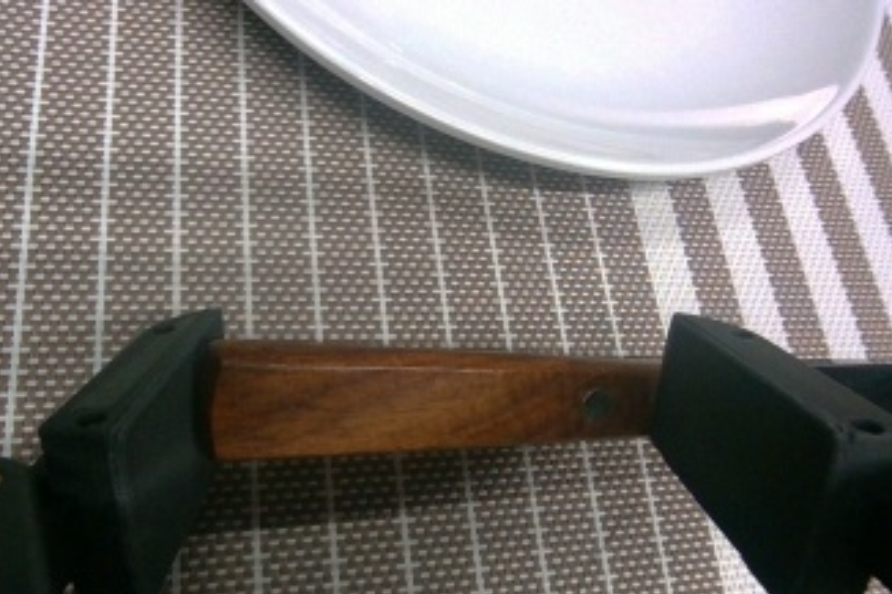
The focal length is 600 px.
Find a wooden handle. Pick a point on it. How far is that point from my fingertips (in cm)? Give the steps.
Where the fingertips would meet: at (439, 368), depth ≈ 11.4 cm
Wooden handle: at (313, 401), depth ≈ 7.7 cm
Forward = object depth − fingertip depth = 7.7 − 11.4 = -3.7 cm
Right of the fingertips ≈ -1.9 cm
Down from the fingertips ≈ 0.2 cm
Distance = √(forward² + right² + down²) = √((-3.7)² + (-1.9)² + 0.2²) = 4.2 cm
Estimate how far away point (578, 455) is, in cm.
11.7
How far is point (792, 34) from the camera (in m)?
0.15
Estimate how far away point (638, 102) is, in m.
0.14
